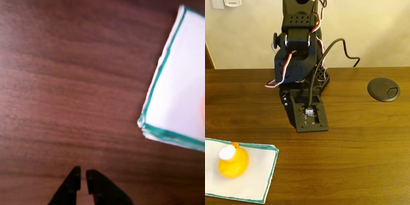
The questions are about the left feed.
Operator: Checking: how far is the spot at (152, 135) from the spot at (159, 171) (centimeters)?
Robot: I'd say 6.0 cm.
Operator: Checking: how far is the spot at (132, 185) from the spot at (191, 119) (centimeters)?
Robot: I'd say 13.1 cm.
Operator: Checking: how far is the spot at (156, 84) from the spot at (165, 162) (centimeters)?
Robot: I'd say 11.9 cm.
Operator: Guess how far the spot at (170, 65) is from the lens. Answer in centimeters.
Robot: 20.3 cm or so.
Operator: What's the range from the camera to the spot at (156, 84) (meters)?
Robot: I'd say 0.204 m.
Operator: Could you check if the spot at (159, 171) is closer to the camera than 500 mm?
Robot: yes
